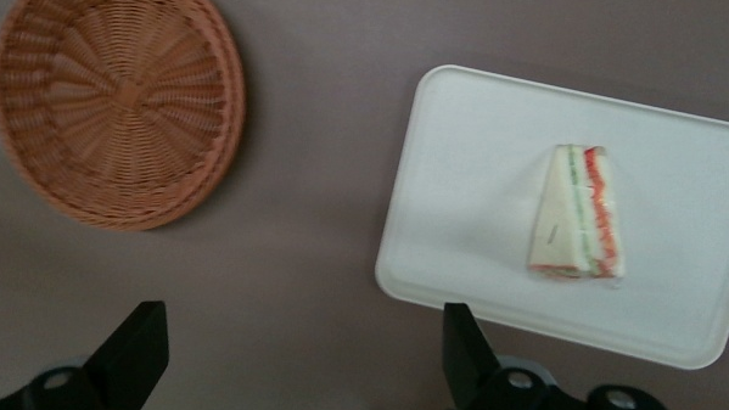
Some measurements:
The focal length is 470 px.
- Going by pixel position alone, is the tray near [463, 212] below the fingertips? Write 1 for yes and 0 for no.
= 0
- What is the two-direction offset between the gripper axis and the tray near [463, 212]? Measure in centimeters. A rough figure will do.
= 14 right; 7 down
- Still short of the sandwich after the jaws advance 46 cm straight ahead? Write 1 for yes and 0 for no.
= 0
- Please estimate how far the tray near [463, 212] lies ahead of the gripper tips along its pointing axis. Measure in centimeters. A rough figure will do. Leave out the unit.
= 35
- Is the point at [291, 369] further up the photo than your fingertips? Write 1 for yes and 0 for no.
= 0
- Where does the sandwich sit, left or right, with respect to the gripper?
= right
